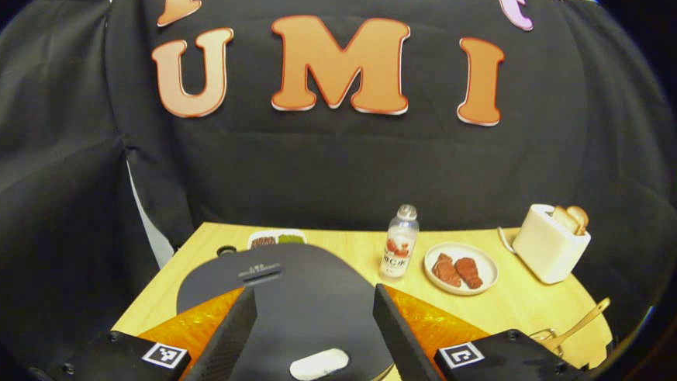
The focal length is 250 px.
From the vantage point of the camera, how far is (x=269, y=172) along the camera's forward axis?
2.203 ft

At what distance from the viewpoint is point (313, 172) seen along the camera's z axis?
664 mm

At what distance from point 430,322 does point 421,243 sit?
0.617 m

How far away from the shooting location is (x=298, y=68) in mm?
540

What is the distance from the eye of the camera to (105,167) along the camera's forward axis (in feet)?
1.859

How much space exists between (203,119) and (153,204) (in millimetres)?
474

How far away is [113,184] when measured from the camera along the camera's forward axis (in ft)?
2.005

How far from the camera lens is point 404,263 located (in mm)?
471

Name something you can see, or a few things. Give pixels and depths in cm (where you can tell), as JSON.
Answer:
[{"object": "bench", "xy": [512, 305]}, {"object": "pale oval button", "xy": [318, 365]}, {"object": "rice cooker", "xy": [288, 312]}, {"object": "small bottle", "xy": [400, 241], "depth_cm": 44.9}]

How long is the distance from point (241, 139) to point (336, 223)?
0.392 m

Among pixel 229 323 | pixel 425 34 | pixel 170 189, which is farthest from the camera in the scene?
pixel 170 189

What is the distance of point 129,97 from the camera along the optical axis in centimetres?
58.2

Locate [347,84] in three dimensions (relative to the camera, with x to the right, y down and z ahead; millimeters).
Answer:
(27, -294, 561)

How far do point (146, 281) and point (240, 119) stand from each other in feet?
2.954

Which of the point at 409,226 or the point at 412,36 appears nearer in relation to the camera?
the point at 409,226

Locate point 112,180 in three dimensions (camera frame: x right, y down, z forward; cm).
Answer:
(-79.1, -4.3, 60.7)

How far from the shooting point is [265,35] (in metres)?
0.501

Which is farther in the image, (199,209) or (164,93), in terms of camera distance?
(199,209)
